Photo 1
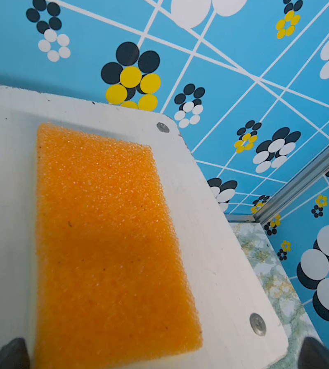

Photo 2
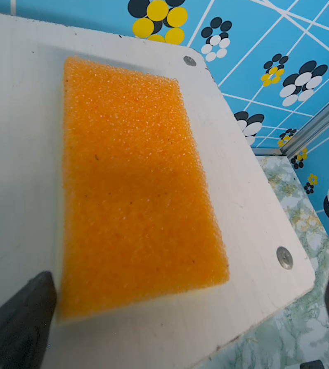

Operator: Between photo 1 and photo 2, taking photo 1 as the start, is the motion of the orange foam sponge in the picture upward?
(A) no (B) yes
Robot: B
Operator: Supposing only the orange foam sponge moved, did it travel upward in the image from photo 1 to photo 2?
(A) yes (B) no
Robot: A
